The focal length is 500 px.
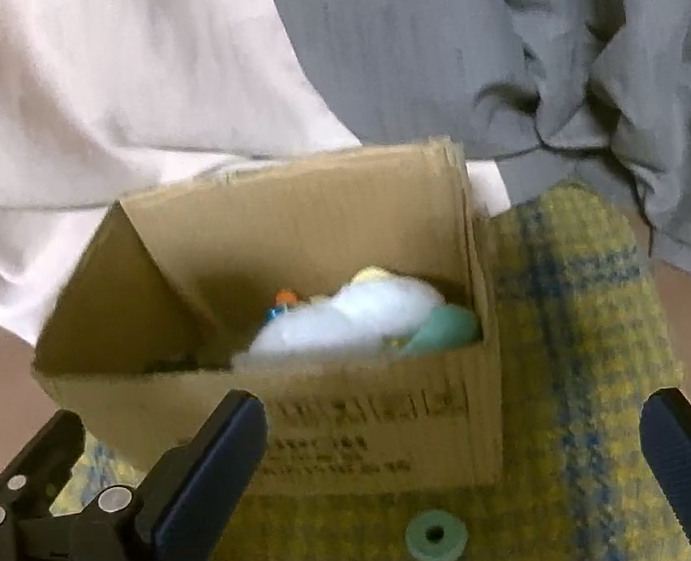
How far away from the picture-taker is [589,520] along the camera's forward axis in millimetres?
221

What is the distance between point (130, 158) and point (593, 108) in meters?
0.404

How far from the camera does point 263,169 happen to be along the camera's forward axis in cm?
27.7

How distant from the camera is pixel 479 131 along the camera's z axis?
0.352m

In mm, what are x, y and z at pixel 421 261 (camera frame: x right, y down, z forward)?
(46, -12, 303)

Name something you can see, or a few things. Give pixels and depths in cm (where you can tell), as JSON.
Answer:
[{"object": "open cardboard box", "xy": [364, 429], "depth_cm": 19.8}, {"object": "teal ring", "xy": [437, 538]}, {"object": "white plush toy", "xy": [356, 319], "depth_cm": 24.2}]

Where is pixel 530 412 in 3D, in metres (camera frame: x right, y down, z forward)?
(0.108, 0.081, 0.279)

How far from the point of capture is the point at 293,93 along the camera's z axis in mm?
388

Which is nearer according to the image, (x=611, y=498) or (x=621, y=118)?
(x=611, y=498)

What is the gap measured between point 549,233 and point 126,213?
31.8cm

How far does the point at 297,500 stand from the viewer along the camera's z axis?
0.278m

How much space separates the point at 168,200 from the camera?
29.4 centimetres

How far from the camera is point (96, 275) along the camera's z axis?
268mm

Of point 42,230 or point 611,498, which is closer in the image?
point 611,498

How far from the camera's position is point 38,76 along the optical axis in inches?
12.99

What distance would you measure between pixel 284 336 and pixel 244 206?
0.089 m

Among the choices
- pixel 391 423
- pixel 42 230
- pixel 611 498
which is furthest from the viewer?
pixel 42 230

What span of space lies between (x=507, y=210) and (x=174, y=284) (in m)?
0.276
